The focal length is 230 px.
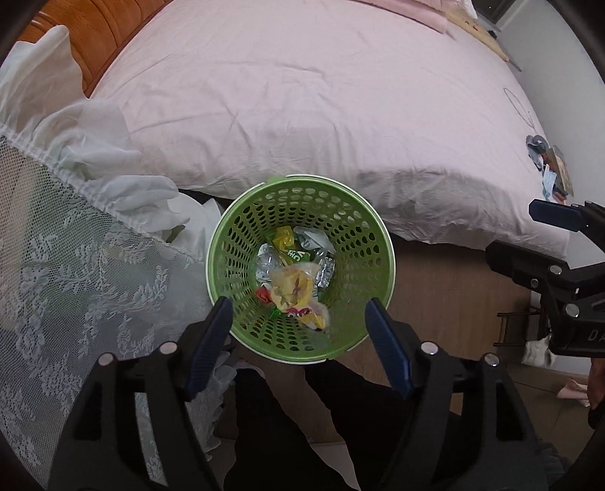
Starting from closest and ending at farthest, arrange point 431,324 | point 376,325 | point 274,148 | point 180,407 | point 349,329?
point 180,407 → point 376,325 → point 349,329 → point 274,148 → point 431,324

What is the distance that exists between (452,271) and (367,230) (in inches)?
32.48

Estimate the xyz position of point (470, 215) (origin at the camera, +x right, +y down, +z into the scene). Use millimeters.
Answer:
(427, -74, 458)

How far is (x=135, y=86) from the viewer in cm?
35.0

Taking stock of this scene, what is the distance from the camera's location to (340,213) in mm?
383

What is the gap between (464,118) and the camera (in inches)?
16.47

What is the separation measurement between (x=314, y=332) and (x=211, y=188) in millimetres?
320

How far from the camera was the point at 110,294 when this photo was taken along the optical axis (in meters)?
0.186

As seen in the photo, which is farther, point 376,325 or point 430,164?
point 430,164

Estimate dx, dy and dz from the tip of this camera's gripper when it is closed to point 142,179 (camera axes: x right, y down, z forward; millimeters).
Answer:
(-152, -100, 55)

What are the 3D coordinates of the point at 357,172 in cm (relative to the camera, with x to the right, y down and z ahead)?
(10.1, -12.6, 37.6)

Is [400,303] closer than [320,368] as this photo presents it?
No

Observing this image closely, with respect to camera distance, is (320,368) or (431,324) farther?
(431,324)

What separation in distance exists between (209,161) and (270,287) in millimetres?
286

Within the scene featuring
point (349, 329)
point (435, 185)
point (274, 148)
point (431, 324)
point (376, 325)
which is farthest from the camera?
point (431, 324)

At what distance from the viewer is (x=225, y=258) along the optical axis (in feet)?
1.133

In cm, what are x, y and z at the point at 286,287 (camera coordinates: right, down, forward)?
(-2.4, 8.6, 48.2)

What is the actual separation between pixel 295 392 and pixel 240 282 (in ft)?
2.022

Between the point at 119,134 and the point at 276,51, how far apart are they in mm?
441

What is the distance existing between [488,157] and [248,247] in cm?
61.8

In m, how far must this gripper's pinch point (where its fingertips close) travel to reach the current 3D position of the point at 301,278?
0.352

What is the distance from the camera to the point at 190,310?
349mm

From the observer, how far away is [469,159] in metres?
0.390

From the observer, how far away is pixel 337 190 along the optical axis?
329mm

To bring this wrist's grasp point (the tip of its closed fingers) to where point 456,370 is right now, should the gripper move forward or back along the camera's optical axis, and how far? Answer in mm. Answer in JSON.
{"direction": "back", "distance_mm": 69}

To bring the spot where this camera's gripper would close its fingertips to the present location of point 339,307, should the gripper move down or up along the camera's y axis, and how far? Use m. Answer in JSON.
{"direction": "down", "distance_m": 0.084}

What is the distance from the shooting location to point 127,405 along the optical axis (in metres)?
0.053
